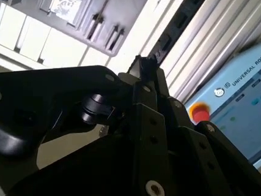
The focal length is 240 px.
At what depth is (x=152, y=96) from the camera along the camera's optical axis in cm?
11.7

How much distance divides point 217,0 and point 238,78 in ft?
0.42

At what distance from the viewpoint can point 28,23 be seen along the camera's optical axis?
37.2 centimetres

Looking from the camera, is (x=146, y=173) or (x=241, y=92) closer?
(x=146, y=173)

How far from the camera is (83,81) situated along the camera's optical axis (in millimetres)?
100

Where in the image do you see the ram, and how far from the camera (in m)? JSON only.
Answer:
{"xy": [183, 12], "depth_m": 0.147}

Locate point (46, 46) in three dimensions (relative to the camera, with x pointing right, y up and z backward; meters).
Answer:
(-0.137, 0.084, -0.393)

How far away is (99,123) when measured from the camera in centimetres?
10.9

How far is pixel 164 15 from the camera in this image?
0.37 meters

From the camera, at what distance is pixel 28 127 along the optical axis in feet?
0.23

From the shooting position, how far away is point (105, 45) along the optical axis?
381mm

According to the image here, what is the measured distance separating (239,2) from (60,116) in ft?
1.19

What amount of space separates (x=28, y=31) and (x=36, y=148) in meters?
0.35

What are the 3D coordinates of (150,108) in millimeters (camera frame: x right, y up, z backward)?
(8, -4, -100)

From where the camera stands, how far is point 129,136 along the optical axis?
88 millimetres

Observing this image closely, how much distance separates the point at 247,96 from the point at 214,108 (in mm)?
60

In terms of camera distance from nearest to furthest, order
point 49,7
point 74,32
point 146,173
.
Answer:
point 146,173
point 49,7
point 74,32

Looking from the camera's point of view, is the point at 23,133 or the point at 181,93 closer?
the point at 23,133
